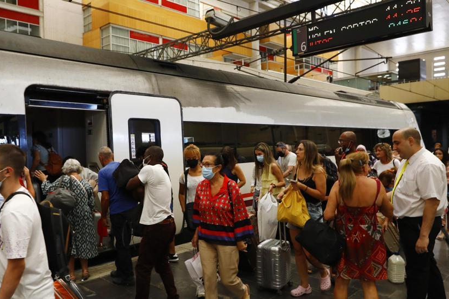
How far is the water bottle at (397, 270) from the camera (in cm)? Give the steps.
Opposite edges: (396, 254), (396, 283)
Real span ≈ 35.2 cm
Apparent span = 283 − 254 = 29 px
Focal length ≈ 400 px
Distance from the camera = focal length × real span ÷ apparent span = 400 × 35.2 ÷ 29 = 485.5 cm
